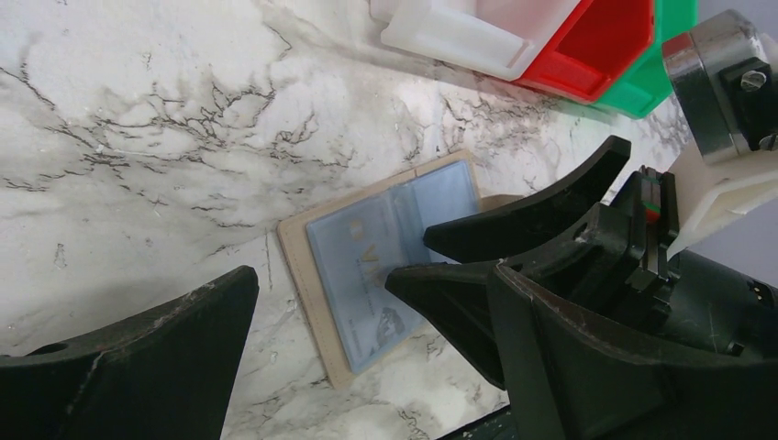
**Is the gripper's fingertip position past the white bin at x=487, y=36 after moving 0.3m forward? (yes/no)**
yes

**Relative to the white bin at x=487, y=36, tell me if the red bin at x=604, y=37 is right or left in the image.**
right

